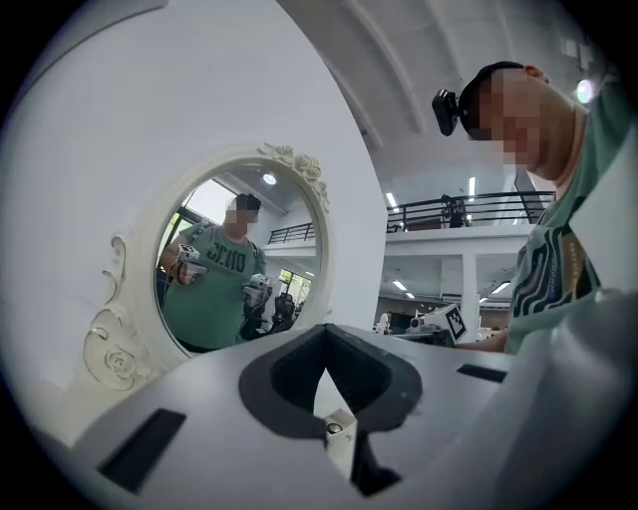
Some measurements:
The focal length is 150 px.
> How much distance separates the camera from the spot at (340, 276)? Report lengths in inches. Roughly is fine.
23 inches
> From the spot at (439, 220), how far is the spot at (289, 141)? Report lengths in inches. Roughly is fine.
136 inches
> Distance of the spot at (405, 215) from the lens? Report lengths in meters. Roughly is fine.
3.08 meters
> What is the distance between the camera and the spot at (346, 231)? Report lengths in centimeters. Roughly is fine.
64 centimeters
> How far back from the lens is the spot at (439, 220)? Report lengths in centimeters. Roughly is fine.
265 centimeters
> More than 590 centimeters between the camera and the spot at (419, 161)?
no
